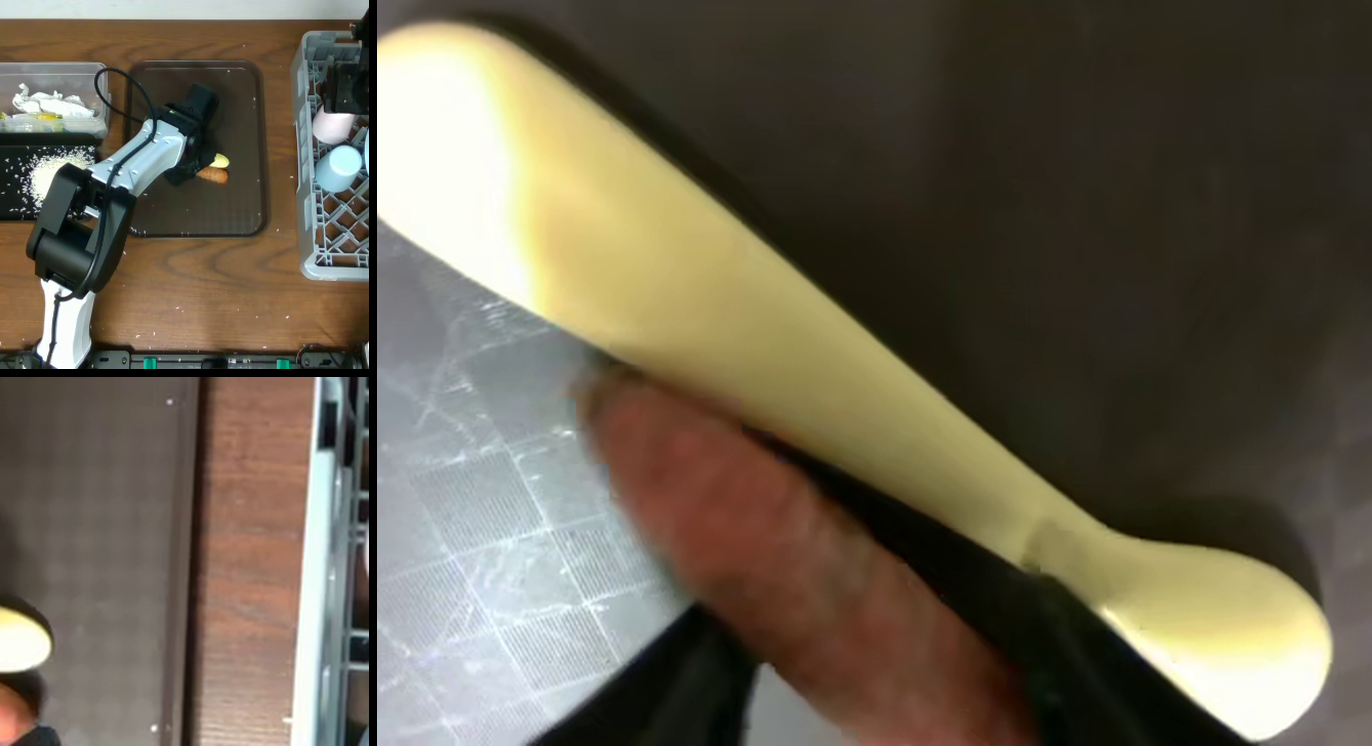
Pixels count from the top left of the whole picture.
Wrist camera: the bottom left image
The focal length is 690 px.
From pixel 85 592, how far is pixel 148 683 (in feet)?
0.195

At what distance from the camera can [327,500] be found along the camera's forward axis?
247 mm

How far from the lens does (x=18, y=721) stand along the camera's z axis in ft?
1.224

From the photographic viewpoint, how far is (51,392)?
1.270 ft

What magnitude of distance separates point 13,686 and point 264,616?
142 millimetres

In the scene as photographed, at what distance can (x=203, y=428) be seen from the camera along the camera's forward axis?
0.363 meters

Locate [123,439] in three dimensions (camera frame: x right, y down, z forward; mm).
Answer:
(-32, -66, 375)

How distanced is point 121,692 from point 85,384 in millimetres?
168

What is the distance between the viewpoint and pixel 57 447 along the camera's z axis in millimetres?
385

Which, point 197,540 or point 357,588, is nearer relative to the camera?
point 357,588

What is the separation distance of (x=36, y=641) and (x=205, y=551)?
103mm

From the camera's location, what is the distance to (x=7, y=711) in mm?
373

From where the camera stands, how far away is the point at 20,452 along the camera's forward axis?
0.391 metres

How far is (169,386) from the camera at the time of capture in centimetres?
36.8

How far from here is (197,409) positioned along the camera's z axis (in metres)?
0.361

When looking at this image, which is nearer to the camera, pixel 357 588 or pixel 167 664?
pixel 357 588

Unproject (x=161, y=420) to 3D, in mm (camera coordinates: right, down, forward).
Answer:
(-11, -76, 369)

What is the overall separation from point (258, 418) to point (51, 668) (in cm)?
17.3

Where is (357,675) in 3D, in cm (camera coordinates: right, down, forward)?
(8.4, 5.5, 32.7)

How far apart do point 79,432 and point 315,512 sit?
17.9cm
